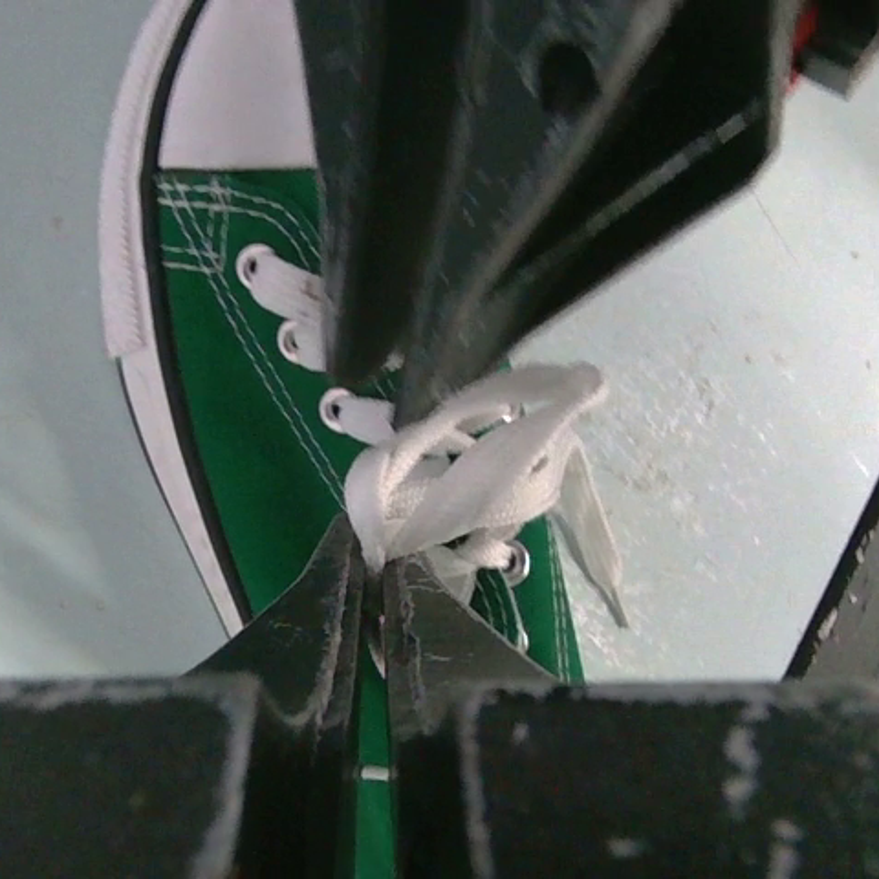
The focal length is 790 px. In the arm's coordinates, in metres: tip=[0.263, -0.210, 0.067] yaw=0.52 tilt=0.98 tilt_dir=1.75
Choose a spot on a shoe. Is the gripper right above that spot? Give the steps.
Shoe: pixel (255, 438)
Spot straight below the gripper: (271, 513)
Error right in the image: about -0.014 m
Error up in the image: about 0.018 m
Image right, in the arm's axes = (cos(yaw), sin(yaw)) = (cos(0.52), sin(0.52)) = (0.868, 0.497)
Image up, in the arm's axes = (-sin(yaw), cos(yaw)) = (-0.497, 0.868)
Move = error right * image right + error up * image up = -0.014 * (0.868, 0.497) + 0.018 * (-0.497, 0.868) = (-0.021, 0.009) m
Goal = tip + move = (0.263, -0.210) + (-0.021, 0.009) = (0.242, -0.201) m
Length of the move = sqrt((-0.021)^2 + 0.009^2) = 0.023 m
Lined up (within 0.02 m)? 0.023 >= 0.02, so no
